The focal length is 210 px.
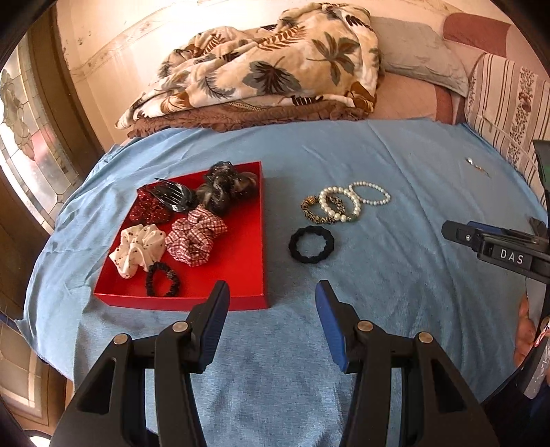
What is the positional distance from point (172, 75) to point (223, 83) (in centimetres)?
26.7

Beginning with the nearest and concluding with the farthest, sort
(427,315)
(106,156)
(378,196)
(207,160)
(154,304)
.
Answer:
(427,315), (154,304), (378,196), (207,160), (106,156)

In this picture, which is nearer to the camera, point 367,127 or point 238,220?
point 238,220

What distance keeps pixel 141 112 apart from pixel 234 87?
0.383 m

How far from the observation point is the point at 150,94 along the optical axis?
0.530 m

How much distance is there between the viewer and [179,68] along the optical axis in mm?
567

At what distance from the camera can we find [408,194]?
29.3cm

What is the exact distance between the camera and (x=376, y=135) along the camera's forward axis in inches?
16.84

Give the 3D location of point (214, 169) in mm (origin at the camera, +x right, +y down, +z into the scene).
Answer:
(-92, -95, 312)

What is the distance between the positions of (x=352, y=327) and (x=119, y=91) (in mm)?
1299

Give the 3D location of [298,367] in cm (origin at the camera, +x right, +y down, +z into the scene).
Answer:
(2.2, 12.4, 16.3)

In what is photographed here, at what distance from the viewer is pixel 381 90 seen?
46.1 cm

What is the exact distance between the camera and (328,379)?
15.0 centimetres

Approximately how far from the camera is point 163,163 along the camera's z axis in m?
0.468

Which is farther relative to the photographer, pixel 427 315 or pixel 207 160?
pixel 207 160

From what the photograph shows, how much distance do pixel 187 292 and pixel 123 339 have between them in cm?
17.4

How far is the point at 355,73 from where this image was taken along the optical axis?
423 mm
